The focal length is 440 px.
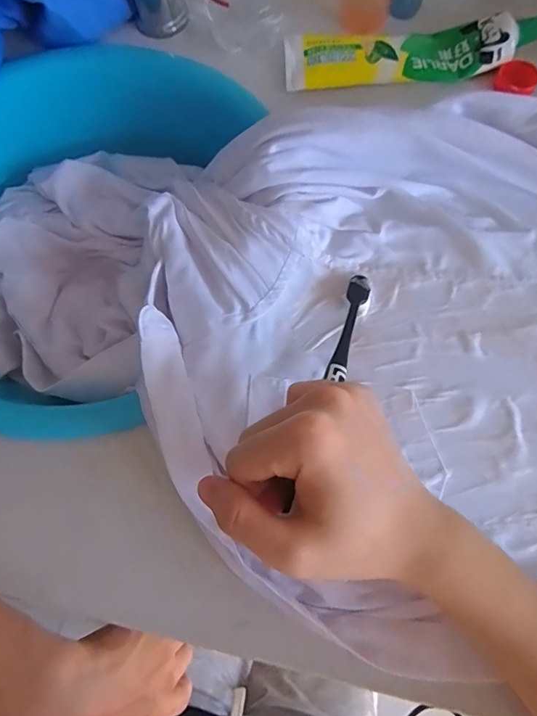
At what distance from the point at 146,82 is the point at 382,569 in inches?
17.17

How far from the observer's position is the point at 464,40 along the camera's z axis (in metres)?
0.376

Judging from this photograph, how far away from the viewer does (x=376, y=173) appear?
0.328m

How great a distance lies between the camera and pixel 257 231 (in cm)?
31.2

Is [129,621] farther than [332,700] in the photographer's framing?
No

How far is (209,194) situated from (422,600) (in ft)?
1.026

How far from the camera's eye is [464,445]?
0.922ft

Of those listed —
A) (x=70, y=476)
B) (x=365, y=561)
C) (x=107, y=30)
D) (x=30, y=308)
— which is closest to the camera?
(x=365, y=561)

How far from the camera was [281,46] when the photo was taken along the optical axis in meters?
0.384

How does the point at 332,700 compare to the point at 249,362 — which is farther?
the point at 332,700

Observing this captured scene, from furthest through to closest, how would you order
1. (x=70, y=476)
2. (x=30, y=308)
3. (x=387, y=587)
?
(x=30, y=308), (x=70, y=476), (x=387, y=587)

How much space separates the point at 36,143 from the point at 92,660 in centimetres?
43.0

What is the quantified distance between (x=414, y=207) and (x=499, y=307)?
96mm

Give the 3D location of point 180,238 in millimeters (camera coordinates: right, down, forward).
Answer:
(-63, -86, 317)

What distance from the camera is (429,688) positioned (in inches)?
9.07

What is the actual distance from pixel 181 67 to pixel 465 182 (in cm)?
26.6

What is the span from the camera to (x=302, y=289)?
314 millimetres

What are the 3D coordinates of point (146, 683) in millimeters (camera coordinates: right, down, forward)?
(-80, 214, 281)

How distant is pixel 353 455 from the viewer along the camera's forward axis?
7.55 inches

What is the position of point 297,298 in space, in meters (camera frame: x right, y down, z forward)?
(0.020, -0.042, 0.313)

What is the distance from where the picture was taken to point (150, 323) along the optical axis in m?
0.276

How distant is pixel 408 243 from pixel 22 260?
314 mm

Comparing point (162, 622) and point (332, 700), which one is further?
point (332, 700)
